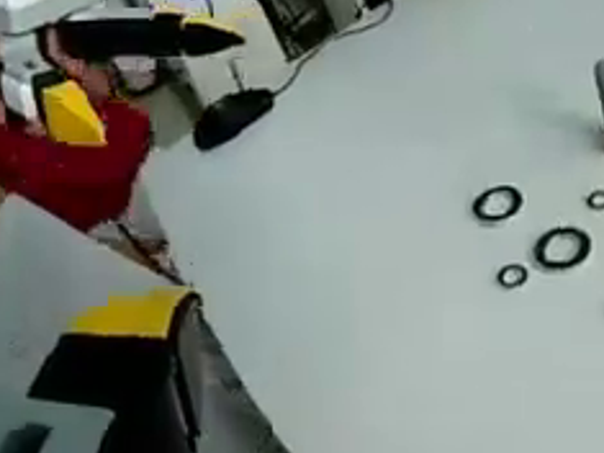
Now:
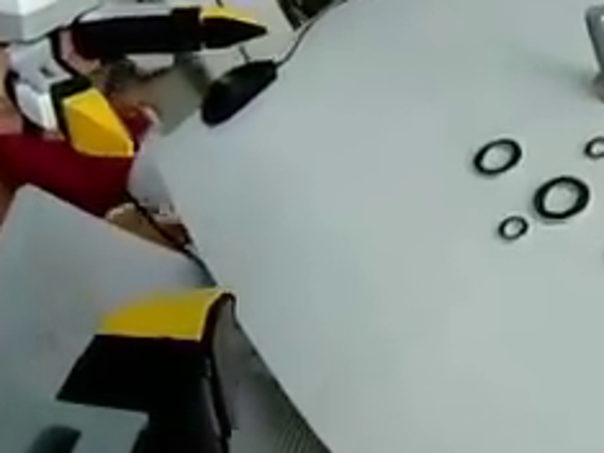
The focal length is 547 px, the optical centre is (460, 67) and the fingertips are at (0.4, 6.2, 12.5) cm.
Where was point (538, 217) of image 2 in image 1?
[538, 265]
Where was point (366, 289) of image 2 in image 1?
[359, 326]
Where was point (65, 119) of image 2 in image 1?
[44, 108]
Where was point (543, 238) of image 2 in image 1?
[542, 287]
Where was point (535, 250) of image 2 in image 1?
[534, 299]
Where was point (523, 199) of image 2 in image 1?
[523, 247]
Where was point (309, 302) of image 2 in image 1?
[299, 333]
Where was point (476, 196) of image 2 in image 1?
[475, 242]
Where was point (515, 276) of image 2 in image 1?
[511, 325]
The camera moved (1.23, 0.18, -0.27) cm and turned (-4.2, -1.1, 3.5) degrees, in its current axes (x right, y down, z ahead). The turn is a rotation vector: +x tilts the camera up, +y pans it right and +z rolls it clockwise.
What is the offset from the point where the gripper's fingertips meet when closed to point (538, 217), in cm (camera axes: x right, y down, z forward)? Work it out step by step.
Same point in image 1: (538, 265)
Lens distortion: too large to triangulate
Depth by eye ≈ 32.5 cm
Right of the camera ≈ 4.8 cm
Down from the camera ≈ 9.2 cm
Offset = (right, down, depth) − fingertips = (4.8, 9.2, 32.5) − (0.4, 6.2, 12.5) = (4.4, 3.0, 20.0) cm
Would the fingertips close on that exact spot? no
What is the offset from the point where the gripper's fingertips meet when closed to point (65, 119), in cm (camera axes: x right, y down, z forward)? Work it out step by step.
Same point in image 1: (44, 108)
Lens distortion: too large to triangulate
Depth by eye ≈ 24.8 cm
Right of the camera ≈ -22.2 cm
Down from the camera ≈ 2.9 cm
Offset = (right, down, depth) − fingertips = (-22.2, 2.9, 24.8) − (0.4, 6.2, 12.5) = (-22.6, -3.3, 12.3) cm
Would the fingertips close on that exact spot? no
